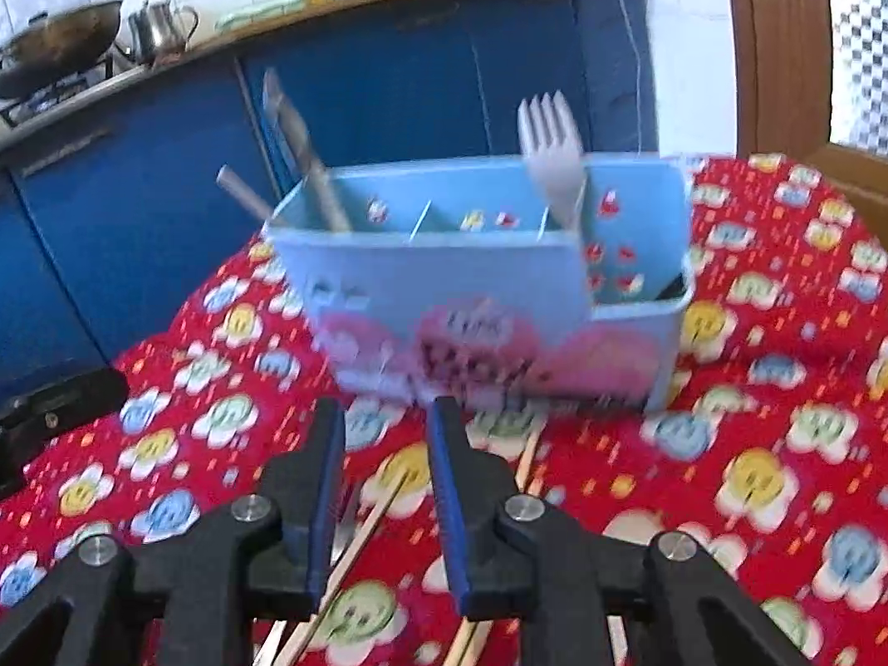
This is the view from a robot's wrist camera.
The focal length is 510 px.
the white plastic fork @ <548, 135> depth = 21 centimetres
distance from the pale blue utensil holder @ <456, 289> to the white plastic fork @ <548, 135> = 8 centimetres
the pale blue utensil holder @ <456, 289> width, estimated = 12 centimetres
